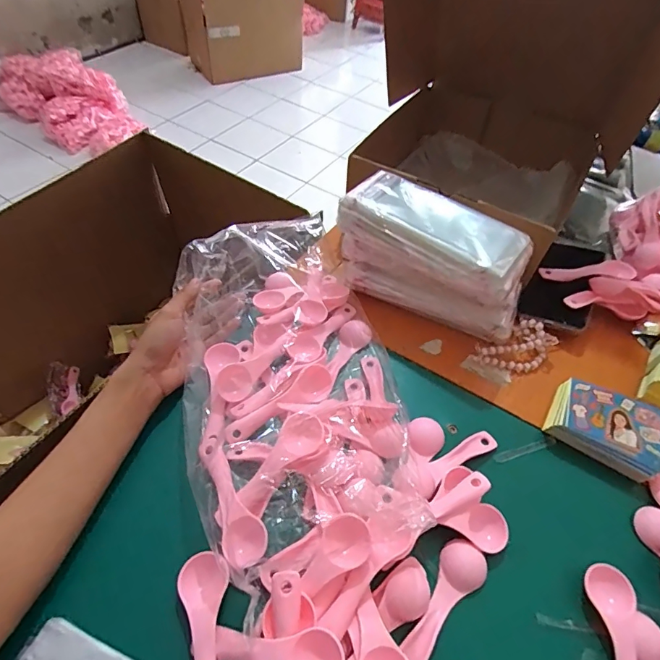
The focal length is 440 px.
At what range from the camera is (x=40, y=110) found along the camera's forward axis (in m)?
2.07

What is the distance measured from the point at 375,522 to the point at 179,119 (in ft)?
7.93

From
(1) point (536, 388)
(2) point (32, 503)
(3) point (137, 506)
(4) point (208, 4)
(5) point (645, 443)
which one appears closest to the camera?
(2) point (32, 503)

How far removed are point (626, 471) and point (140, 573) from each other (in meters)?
0.43

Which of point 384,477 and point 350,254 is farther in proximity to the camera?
point 350,254

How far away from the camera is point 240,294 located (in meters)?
0.49

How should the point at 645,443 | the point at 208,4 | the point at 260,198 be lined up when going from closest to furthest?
the point at 645,443 < the point at 260,198 < the point at 208,4

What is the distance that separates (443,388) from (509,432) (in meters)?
0.08

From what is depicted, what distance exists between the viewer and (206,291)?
0.49 m

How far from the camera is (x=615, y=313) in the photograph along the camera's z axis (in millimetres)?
526

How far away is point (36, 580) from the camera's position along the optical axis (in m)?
0.31

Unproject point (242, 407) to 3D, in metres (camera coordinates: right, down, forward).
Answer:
(-0.083, 0.074, 0.417)

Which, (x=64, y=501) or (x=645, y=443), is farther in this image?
(x=645, y=443)

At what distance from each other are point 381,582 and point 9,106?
2.64m

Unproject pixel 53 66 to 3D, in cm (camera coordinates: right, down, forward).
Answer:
(-123.3, -117.5, 194.8)

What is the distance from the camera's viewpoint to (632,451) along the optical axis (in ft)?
1.31

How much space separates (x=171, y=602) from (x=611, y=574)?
1.118 feet

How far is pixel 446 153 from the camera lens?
73.8cm

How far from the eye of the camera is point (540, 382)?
0.47 m

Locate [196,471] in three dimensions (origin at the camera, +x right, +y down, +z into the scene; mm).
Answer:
(-113, 120, 371)

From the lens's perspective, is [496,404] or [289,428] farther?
[496,404]

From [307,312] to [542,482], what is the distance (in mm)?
282

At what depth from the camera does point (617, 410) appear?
423 mm
